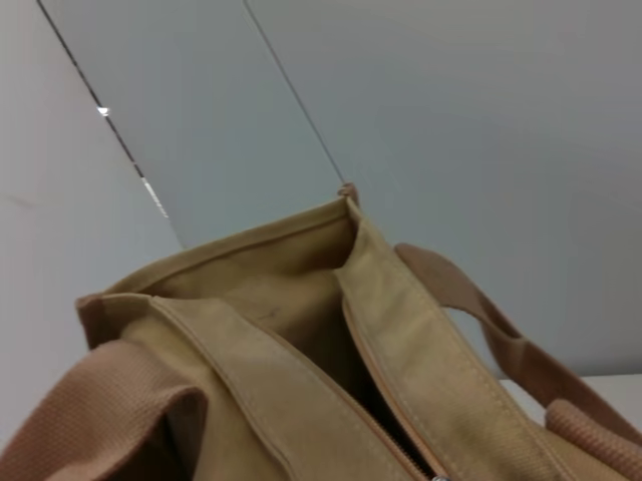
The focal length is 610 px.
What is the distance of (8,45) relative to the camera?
2.766 feet

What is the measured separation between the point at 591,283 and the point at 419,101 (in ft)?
0.681

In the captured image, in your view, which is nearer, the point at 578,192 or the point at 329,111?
the point at 578,192

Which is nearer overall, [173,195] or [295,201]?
[295,201]

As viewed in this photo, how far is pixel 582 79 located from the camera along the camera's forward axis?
1.432ft

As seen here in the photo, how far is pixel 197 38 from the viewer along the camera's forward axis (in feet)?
2.216

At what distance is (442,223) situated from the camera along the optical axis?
22.45 inches

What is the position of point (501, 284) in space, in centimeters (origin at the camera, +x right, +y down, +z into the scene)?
(16.0, 3.9, 56.1)

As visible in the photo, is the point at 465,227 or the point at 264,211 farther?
the point at 264,211

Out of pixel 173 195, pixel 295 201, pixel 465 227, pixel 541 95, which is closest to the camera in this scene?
pixel 541 95

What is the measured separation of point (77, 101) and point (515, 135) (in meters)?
0.652

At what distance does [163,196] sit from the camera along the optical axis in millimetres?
879

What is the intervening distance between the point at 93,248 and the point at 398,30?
534 millimetres

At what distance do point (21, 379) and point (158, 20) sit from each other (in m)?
0.463

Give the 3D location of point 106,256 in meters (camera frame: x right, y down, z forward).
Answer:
(-0.304, 0.019, 0.842)

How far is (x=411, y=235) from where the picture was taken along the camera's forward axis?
0.603 meters

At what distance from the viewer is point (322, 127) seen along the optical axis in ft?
1.999

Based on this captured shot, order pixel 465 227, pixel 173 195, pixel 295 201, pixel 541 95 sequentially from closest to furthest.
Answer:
pixel 541 95 < pixel 465 227 < pixel 295 201 < pixel 173 195

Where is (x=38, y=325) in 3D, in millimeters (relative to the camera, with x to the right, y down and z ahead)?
(-365, 105, 775)

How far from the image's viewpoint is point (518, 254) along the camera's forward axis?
21.02 inches

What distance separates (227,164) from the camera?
0.740 m

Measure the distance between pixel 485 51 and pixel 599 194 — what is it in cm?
14.0

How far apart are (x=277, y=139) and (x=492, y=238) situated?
25.6cm
